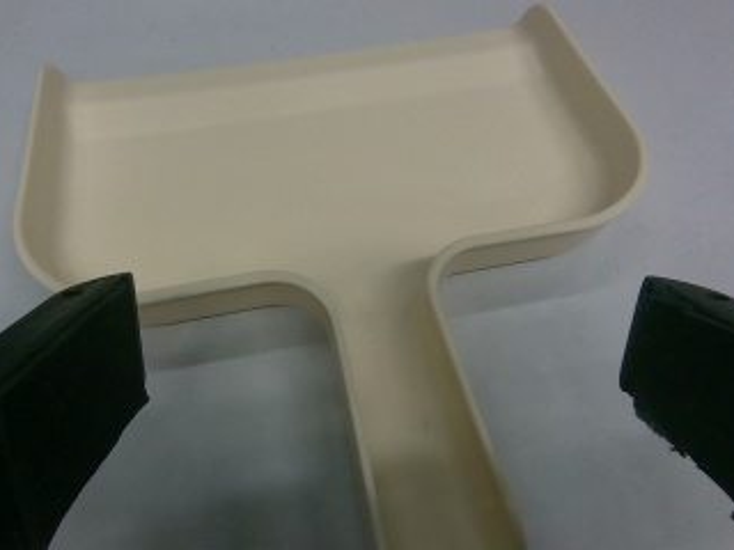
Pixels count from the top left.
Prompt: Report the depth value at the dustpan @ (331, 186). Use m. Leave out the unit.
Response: 0.155

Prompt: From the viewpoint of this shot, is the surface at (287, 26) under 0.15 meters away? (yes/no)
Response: no

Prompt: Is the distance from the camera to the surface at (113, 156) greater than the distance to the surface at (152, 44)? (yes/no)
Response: no

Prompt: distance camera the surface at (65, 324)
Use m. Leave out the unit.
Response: 0.069

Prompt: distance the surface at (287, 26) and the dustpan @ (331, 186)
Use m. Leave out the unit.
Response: 0.086

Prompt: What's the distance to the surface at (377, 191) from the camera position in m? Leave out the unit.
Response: 0.155

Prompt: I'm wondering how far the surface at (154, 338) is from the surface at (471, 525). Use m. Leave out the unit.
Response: 0.090

